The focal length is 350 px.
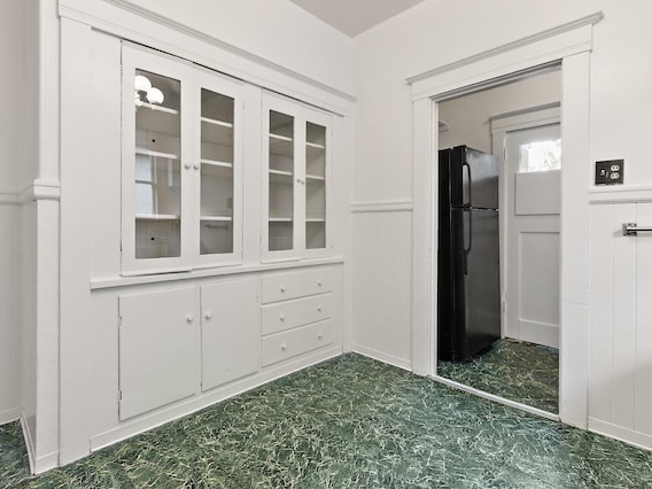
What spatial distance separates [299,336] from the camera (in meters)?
2.76

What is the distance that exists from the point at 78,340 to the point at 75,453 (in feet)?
1.77

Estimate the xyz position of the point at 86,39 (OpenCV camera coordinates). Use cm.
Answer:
(-115, -98, 166)

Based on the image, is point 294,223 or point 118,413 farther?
point 294,223

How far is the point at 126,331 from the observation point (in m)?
1.82

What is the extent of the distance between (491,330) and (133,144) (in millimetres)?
3186

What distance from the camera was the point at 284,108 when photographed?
104 inches

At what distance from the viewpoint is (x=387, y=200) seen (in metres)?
2.91

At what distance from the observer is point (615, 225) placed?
1.90 m

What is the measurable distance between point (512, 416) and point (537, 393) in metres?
0.42

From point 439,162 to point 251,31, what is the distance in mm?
1755

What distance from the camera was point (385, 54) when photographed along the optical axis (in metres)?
2.91

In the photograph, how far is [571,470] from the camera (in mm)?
1647

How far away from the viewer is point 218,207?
230cm

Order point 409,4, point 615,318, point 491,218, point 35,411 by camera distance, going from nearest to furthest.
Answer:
point 35,411 → point 615,318 → point 409,4 → point 491,218

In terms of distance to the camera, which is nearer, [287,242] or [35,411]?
[35,411]

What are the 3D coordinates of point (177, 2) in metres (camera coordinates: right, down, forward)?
(-0.85, -1.39, 2.00)

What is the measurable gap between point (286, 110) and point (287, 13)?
723mm

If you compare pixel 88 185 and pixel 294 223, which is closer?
pixel 88 185

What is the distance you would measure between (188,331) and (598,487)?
2.11m

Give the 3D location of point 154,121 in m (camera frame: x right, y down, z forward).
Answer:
(-0.98, -0.70, 1.98)

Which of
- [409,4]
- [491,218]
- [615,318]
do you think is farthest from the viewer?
[491,218]

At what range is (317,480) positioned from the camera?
1.54m
